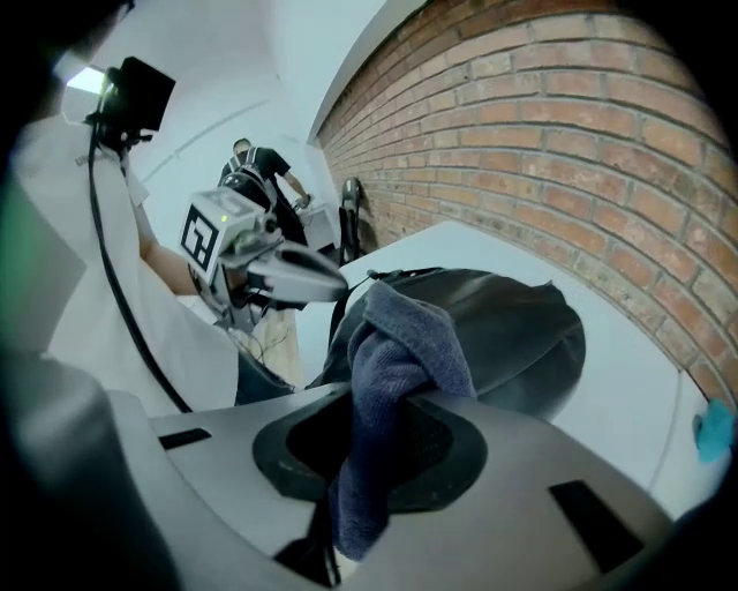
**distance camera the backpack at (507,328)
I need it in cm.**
Around 13.3cm.

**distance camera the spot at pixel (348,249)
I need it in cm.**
Around 169.3cm.

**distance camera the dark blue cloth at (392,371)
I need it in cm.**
Around 9.1cm.

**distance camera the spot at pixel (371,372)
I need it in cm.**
Around 9.2cm.

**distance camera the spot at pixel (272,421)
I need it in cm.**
Around 5.4cm.

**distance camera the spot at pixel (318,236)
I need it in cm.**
Around 235.0cm.

